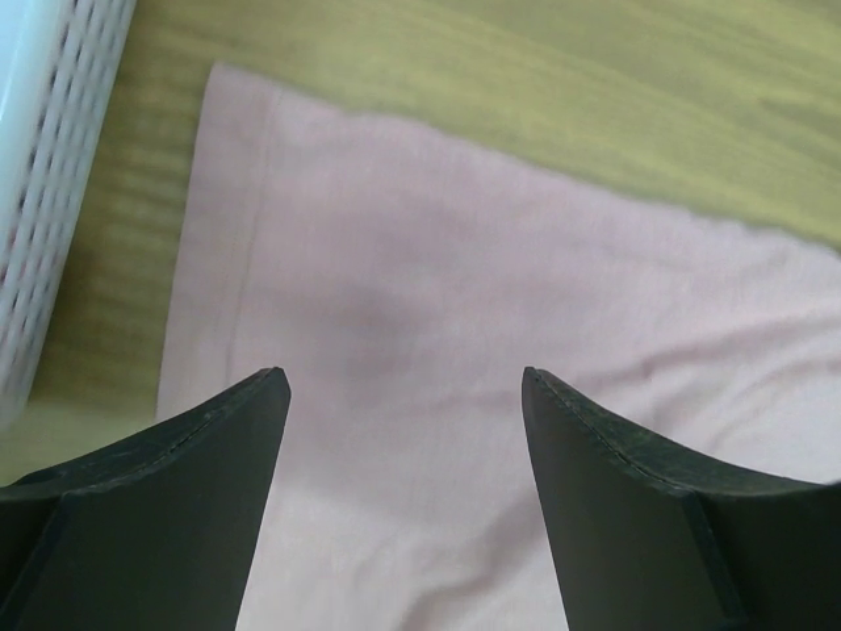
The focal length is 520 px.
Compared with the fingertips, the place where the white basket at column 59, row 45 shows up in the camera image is higher.
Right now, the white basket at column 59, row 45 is 128 millimeters from the gripper tips.
